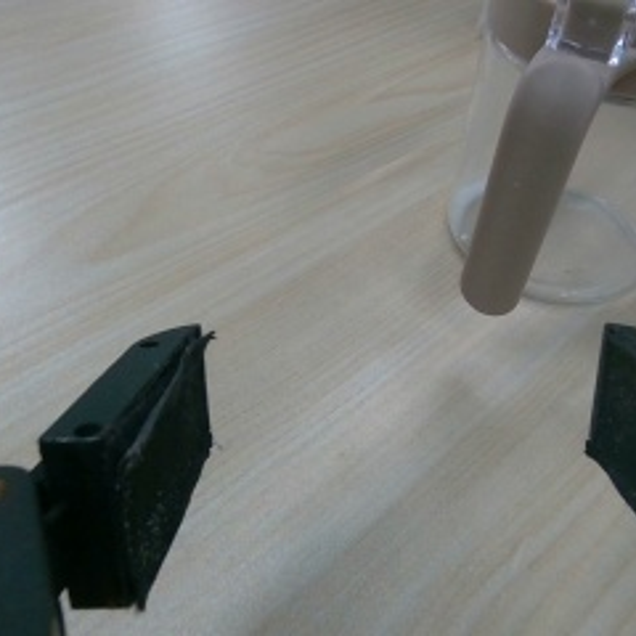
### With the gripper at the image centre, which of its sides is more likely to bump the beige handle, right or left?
Right

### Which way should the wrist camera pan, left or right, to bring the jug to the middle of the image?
Right

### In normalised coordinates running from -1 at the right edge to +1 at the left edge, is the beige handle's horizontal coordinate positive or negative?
Negative

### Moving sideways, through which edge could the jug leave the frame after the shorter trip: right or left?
Right

